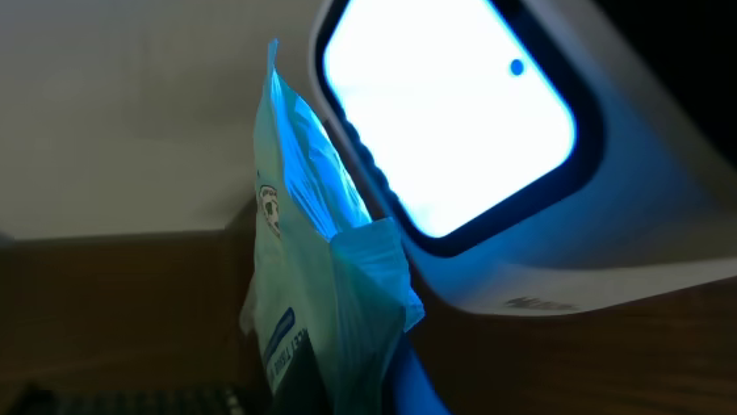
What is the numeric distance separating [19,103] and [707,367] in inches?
14.62

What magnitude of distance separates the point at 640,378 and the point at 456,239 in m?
0.080

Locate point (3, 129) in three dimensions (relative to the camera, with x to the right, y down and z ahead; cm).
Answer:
(-27.1, -5.8, 29.9)

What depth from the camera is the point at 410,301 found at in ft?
0.269

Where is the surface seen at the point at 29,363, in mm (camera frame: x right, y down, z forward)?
(-570, 262, 683)

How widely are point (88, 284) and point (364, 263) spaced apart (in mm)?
843

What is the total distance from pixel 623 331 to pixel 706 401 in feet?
0.085

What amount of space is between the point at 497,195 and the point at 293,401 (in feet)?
0.217

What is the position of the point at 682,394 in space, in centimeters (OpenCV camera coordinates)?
(9.2, 5.5, 12.9)

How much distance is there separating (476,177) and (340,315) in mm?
50

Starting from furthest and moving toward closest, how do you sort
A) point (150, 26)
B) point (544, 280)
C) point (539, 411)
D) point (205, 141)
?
point (205, 141) → point (150, 26) → point (539, 411) → point (544, 280)

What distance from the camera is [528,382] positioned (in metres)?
0.178

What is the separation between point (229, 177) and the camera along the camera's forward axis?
487 mm

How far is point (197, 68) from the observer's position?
0.256 m

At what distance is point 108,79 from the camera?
25.4 cm

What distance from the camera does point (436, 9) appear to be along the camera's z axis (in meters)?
0.100

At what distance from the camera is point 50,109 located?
0.281 metres

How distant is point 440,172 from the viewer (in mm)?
116

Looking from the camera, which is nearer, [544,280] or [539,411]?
[544,280]

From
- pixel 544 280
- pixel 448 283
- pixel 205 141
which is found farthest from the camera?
pixel 205 141

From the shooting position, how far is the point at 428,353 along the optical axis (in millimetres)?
238

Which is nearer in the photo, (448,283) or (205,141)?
(448,283)

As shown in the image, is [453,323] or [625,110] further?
[453,323]
